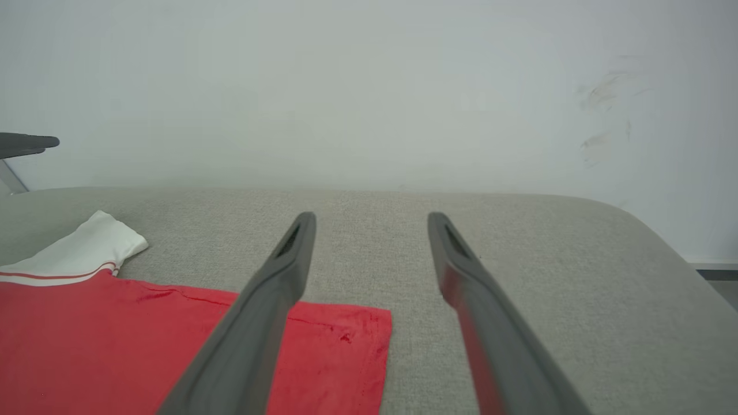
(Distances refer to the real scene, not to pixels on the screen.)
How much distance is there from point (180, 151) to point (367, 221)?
1.649 feet

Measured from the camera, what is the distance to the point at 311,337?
0.224 m

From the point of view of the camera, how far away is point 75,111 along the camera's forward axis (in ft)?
1.946

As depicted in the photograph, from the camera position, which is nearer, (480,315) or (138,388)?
(480,315)

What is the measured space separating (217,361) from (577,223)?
415mm

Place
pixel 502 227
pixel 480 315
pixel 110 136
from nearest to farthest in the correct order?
pixel 480 315 < pixel 502 227 < pixel 110 136

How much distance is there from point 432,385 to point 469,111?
44.7 centimetres

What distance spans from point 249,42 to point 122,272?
40.0cm

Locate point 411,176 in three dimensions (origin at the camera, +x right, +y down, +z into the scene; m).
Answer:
(0.092, -0.060, 0.587)

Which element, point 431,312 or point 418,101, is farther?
point 418,101

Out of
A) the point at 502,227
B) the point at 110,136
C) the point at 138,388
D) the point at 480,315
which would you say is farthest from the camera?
the point at 110,136

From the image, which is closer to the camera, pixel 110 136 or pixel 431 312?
pixel 431 312

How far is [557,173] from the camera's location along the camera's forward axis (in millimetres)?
551

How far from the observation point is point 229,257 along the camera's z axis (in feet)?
1.013

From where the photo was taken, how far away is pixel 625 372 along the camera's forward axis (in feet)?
0.655

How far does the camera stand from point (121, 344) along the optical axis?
8.78 inches

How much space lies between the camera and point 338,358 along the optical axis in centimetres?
21.2

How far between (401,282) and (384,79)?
0.364 meters

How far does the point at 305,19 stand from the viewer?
449 millimetres

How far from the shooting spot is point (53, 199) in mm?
456

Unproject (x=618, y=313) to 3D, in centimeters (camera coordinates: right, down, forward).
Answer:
(22.3, 9.6, 24.1)

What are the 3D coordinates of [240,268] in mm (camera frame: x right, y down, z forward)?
(-133, 67, 293)

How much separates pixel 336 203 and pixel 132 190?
1.194ft
